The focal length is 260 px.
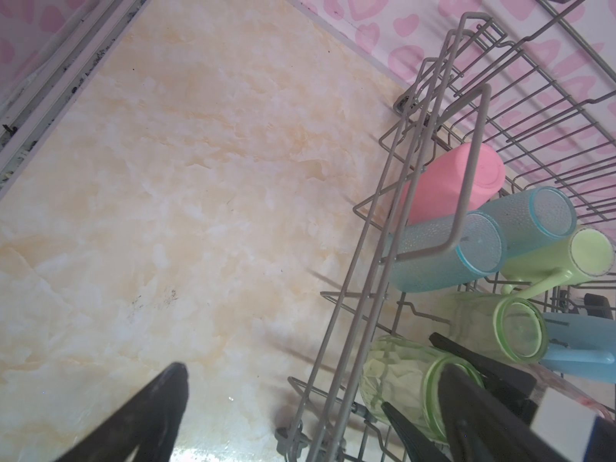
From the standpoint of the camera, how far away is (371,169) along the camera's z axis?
39.6 centimetres

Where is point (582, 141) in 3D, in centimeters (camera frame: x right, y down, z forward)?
(50.5, -15.3, 47.0)

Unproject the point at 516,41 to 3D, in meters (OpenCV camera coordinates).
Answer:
(0.307, -0.261, 0.376)

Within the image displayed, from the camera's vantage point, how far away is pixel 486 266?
9.09 inches

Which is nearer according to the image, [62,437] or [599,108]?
[62,437]

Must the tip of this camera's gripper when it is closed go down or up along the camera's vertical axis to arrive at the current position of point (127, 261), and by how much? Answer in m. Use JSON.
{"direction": "up", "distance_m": 0.022}

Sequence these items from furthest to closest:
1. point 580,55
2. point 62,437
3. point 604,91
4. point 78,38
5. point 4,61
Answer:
point 604,91, point 580,55, point 78,38, point 4,61, point 62,437

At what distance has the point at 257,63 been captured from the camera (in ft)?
1.178

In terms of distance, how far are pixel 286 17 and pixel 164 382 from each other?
18.27 inches

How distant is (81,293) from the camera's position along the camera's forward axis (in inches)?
9.74

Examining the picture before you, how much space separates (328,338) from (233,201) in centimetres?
19.0

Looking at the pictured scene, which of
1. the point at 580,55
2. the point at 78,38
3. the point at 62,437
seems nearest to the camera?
the point at 62,437

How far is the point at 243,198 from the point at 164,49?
19.6 centimetres

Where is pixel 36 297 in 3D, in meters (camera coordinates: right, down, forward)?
(-0.246, 0.056, 0.235)

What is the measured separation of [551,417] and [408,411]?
0.115 metres

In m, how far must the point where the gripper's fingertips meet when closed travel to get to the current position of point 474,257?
0.202

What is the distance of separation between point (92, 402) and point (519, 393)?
1.199ft

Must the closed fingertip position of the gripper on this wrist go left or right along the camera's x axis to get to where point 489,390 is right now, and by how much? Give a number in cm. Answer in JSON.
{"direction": "right", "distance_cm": 16.0}

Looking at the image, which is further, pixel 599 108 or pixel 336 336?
pixel 599 108

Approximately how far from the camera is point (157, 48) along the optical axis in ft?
1.030

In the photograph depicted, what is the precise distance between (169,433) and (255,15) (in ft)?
1.496

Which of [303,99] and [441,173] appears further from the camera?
[303,99]

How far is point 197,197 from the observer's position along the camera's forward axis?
0.300 metres

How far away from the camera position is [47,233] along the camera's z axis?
246 mm

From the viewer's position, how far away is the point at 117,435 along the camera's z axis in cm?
6.4

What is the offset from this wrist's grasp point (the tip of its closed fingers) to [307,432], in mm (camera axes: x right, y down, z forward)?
(-1, 165, 201)

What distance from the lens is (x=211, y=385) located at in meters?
0.272
